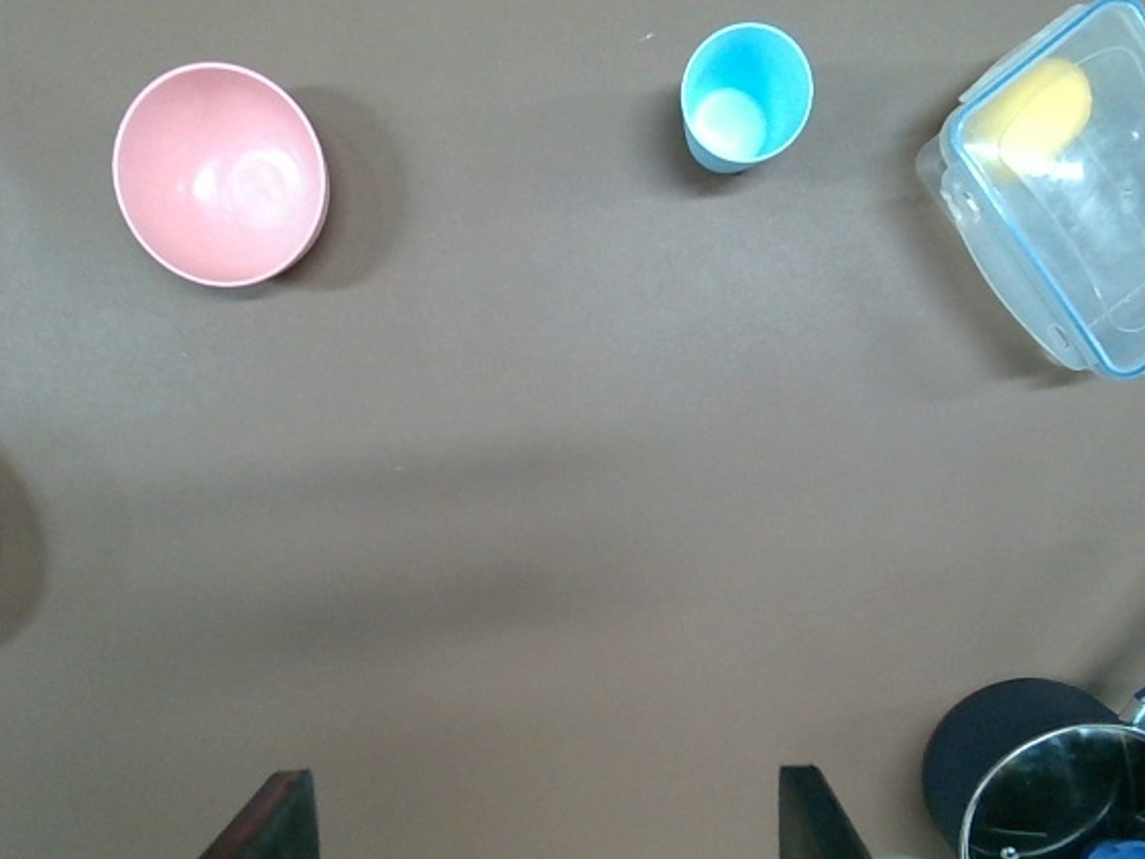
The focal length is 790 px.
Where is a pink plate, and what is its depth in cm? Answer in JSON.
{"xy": [220, 167], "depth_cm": 53.3}
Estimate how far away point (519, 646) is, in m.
0.601
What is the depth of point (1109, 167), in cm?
49.2
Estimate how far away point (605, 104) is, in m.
0.534
